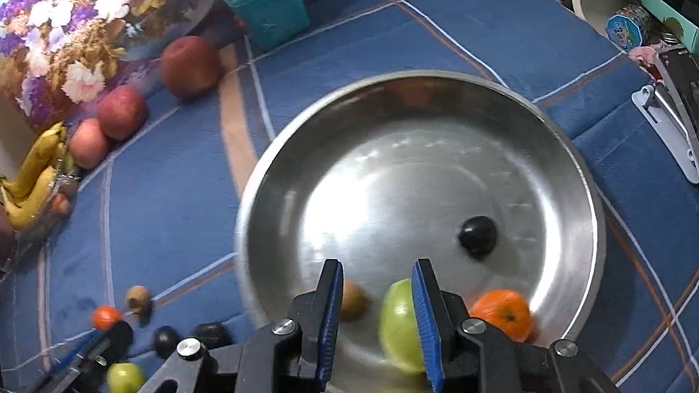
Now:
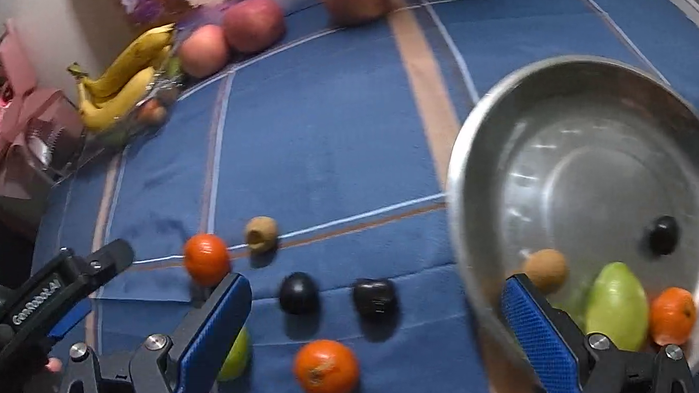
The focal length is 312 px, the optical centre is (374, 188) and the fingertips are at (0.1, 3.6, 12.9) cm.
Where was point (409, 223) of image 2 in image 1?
[230, 274]
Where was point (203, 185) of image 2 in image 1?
[101, 266]
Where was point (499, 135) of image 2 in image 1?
[285, 184]
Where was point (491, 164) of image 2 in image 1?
[279, 213]
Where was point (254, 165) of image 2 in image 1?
[130, 243]
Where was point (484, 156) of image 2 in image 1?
[271, 207]
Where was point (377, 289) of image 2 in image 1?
[208, 331]
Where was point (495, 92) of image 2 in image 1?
[276, 145]
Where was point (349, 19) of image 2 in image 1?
[187, 94]
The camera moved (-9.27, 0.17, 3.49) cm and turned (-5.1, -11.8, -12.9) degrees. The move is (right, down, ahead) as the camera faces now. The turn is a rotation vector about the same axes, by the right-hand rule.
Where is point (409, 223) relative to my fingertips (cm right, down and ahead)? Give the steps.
Match in image 1: (230, 274)
Lens distortion: too large to triangulate
Depth ≈ 19.5 cm
Right of the camera = (x − centre x) × depth ÷ focal length = (409 − 374) × 19.5 ÷ 312 = 2.2 cm
Down from the camera = (y − centre y) × depth ÷ focal length = (223 − 188) × 19.5 ÷ 312 = 2.2 cm
From the fingertips = (right, down, depth) − fingertips = (2.2, 2.2, 19.5) − (0.1, 3.6, 12.9) = (2.1, -1.4, 6.6) cm
Between the fingers? no
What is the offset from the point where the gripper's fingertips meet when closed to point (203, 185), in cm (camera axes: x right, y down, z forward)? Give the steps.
Match in image 1: (101, 266)
Lens distortion: too large to triangulate
Depth ≈ 25.9 cm
Right of the camera ≈ -15.9 cm
Down from the camera ≈ -0.3 cm
From the fingertips = (right, down, depth) − fingertips = (-15.9, -0.3, 25.9) − (0.1, 3.6, 12.9) = (-16.0, -3.9, 13.0) cm
Between the fingers? no
